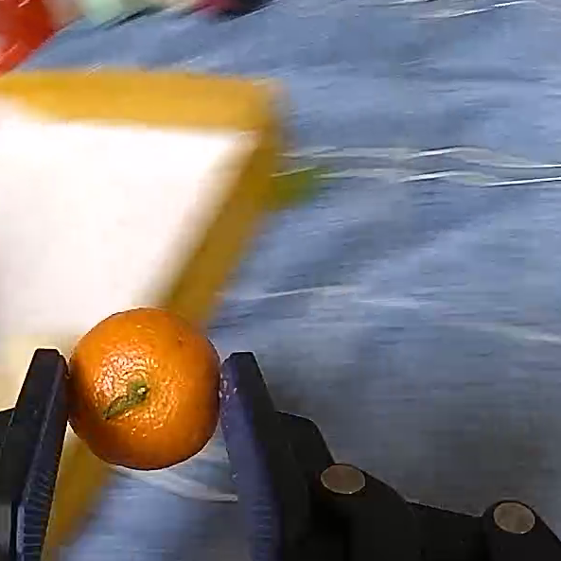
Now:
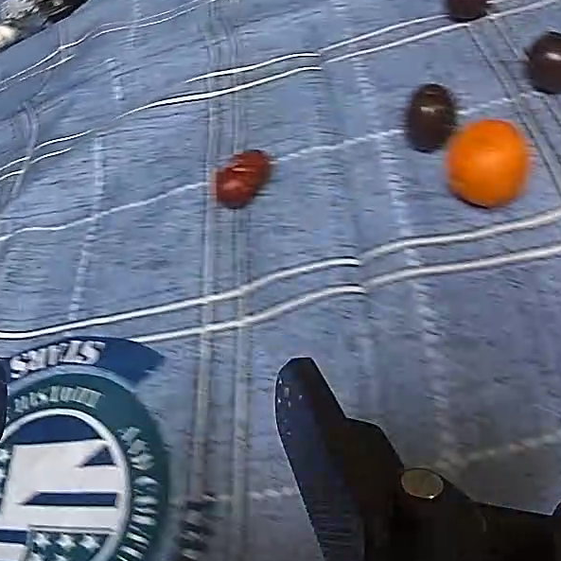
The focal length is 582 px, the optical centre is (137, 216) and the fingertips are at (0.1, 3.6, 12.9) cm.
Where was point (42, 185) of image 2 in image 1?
[466, 240]
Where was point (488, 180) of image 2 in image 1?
out of view
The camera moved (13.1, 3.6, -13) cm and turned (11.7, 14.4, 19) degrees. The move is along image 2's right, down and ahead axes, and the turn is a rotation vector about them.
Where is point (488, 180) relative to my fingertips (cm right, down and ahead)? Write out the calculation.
In image 1: out of view, so can't triangulate
Depth ≈ 18.2 cm
Right of the camera ≈ 12.6 cm
Down from the camera ≈ -1.3 cm
From the fingertips = (right, down, depth) − fingertips = (12.6, -1.3, 18.2) − (0.1, 3.6, 12.9) = (12.5, -4.9, 5.3) cm
Between the fingers? no
